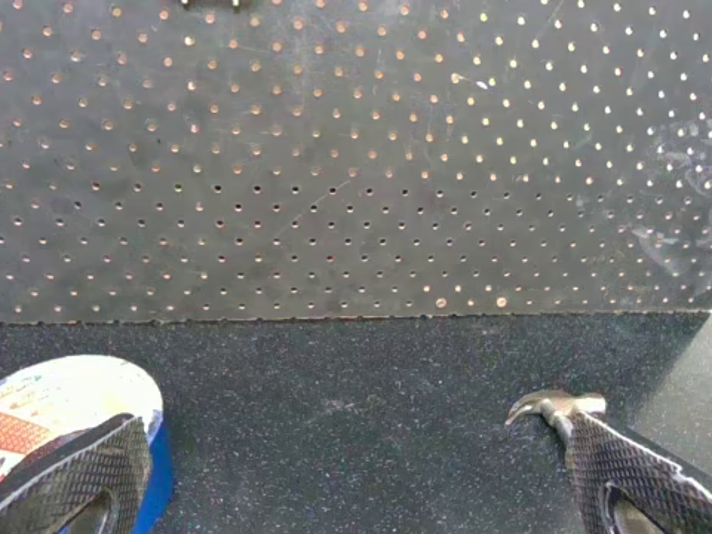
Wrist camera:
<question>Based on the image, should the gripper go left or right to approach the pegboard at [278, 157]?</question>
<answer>left</answer>
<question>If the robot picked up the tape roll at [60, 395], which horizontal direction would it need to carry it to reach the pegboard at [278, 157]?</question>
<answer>right</answer>
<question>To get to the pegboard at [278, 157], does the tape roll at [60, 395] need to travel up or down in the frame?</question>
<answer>up</answer>
